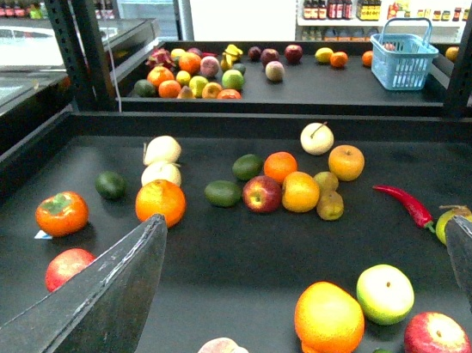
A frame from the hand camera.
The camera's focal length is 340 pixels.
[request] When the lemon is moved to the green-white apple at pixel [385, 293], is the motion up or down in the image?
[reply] down
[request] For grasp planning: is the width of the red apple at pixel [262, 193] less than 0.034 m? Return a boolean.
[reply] false
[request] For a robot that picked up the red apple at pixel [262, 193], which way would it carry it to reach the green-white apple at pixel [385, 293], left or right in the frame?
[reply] right
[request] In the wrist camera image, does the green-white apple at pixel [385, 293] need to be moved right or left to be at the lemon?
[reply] left
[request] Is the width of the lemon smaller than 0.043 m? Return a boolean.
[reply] false
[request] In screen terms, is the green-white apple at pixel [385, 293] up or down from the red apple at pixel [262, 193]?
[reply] down
